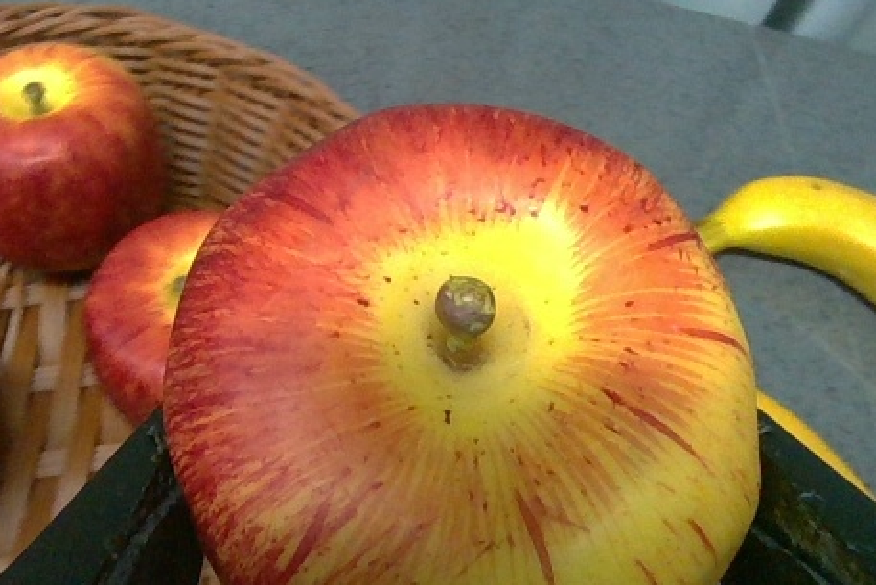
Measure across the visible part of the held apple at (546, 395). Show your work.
Real size: about 5.9 cm
Endpoints: (167, 395), (756, 395)
Size in the image = 756 - 167 = 589 px
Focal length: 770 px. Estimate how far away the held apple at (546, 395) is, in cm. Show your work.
Depth = focal length * real size / size in the image = 770 * 5.9 / 589 = 7.7 cm
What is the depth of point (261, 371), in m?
0.075
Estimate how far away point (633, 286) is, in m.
0.078
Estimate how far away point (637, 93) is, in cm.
43.5
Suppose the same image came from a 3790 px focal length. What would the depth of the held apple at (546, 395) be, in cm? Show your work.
Depth = focal length * real size / size in the image = 3790 * 5.9 / 589 = 38.0 cm
